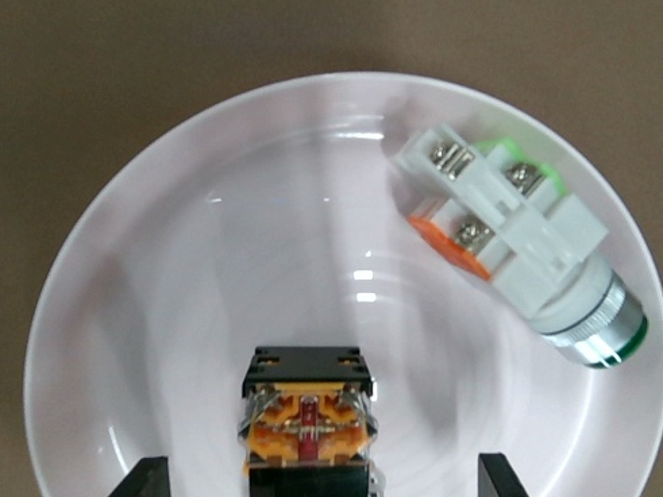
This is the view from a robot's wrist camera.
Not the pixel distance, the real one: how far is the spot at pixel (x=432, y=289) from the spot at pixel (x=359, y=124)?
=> 5.3 cm
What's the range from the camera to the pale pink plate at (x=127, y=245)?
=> 14.3 cm
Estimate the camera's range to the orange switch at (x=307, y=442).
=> 13.5 cm
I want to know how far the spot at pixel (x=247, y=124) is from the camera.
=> 13.7 cm
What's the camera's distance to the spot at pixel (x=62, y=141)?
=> 14.6 cm
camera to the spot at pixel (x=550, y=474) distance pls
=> 16.6 cm
